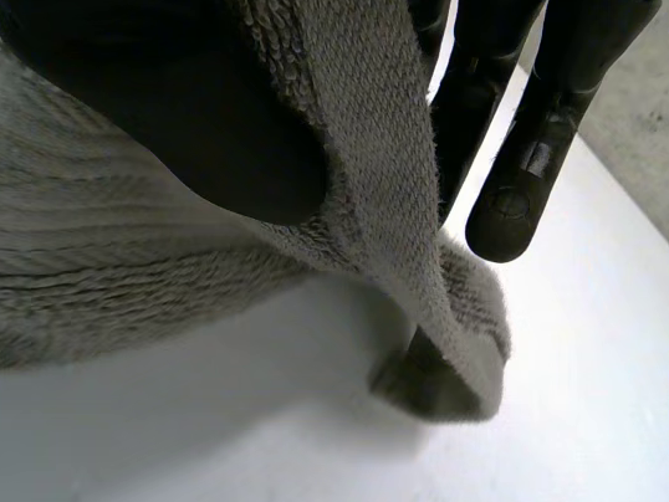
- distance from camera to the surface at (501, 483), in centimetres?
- 19.9 cm
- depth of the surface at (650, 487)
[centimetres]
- 25.9 cm
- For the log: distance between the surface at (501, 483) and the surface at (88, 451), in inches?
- 6.2 in
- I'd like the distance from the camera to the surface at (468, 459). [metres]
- 0.196 m
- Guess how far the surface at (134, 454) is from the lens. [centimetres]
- 12.8 cm
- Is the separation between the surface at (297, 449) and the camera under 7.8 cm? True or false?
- false
